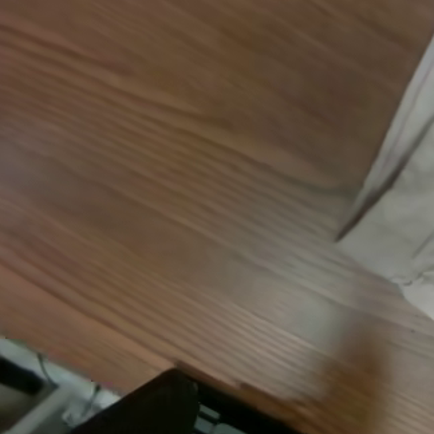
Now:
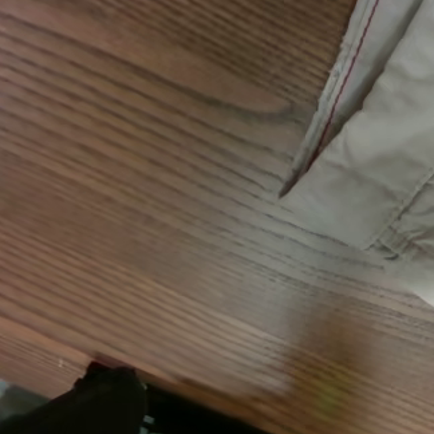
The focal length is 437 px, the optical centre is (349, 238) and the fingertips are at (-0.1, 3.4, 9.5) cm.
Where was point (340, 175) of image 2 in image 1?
[376, 229]
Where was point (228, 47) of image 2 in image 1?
[308, 148]
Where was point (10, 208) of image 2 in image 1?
[139, 246]
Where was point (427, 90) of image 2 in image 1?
[431, 179]
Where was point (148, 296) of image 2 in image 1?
[227, 314]
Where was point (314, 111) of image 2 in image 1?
[360, 189]
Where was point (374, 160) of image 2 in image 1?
[399, 220]
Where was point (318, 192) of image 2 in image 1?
[362, 239]
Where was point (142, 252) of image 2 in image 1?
[229, 281]
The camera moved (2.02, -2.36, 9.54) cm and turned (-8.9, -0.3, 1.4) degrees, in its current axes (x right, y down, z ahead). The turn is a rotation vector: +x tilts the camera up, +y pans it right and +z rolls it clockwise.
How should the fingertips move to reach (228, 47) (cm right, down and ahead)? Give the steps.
Match in image 1: (308, 148)
Lens distortion: small
Without the rotation = (308, 148) rotated by (8.9, 0.3, -1.4) degrees = (305, 75)
Shift in x = 305 − 228 = 77 px
Pixels from centre = 305 − 349 = -44 px
Depth = (focal length × move right − pixels from centre × move ahead) ÷ shift = (437 × 2.02 − (-44) × 9.54) ÷ 77 = (882.74 − (-419.76)) ÷ 77 = 1302.5 ÷ 77 = 16.9 cm
Right of the camera = (x − centre x) × depth ÷ focal length = (228 − 349) × 16.9 ÷ 437 = -4.7 cm
Down from the camera = (y − centre y) × depth ÷ focal length = (47 − 238) × 16.9 ÷ 437 = -7.4 cm
Offset = (right, down, depth) − fingertips = (-4.7, -7.4, 16.9) − (-0.1, 3.4, 9.5) = (-4.6, -10.8, 7.4) cm
If I closed now, would that point be between the fingertips? no
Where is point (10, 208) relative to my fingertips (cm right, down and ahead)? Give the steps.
Match in image 1: (139, 246)
Lens distortion: small
Without the rotation = (139, 246) rotated by (8.9, 0.3, -1.4) degrees = (139, 183)
Shift in x = 139 − 10 = 129 px
Pixels from centre = 139 − 349 = -210 px
Depth = (focal length × move right − pixels from centre × move ahead) ÷ shift = (437 × 2.02 − (-210) × 9.54) ÷ 129 = (882.74 − (-2003.4)) ÷ 129 = 2886.14 ÷ 129 = 22.4 cm
Right of the camera ≈ -17.7 cm
Down from the camera ≈ -1.5 cm
Offset = (right, down, depth) − fingertips = (-17.7, -1.5, 22.4) − (-0.1, 3.4, 9.5) = (-17.6, -4.9, 12.9) cm
If I closed now, would that point be between the fingertips? no
